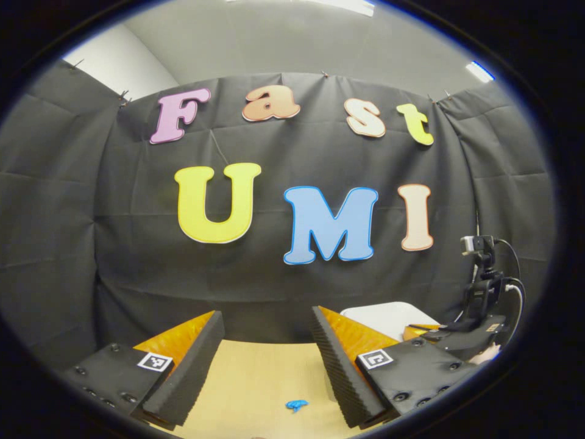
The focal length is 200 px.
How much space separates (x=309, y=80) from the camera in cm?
80.6

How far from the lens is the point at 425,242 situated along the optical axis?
2.560 ft

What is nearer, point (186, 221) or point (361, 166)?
point (186, 221)

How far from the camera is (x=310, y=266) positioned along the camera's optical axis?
2.329 ft

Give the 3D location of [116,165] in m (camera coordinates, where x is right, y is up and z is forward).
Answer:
(-0.844, 0.316, 0.625)

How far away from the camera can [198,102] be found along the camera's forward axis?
2.375 ft

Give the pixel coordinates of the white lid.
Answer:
[384, 317]

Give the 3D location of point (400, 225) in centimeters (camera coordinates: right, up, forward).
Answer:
(47.5, -2.5, 76.5)

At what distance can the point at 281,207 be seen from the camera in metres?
0.721

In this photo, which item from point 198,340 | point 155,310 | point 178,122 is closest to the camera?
point 198,340

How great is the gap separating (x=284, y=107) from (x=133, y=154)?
2.498 ft

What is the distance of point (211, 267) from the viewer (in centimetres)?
66.6

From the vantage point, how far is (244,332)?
669 mm

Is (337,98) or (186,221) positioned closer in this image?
(186,221)

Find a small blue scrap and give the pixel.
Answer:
(296,405)

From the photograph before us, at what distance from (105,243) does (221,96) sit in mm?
998

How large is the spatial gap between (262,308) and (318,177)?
62.2cm

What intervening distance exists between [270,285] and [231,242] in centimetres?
23.3

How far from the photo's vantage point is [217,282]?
66.6 centimetres
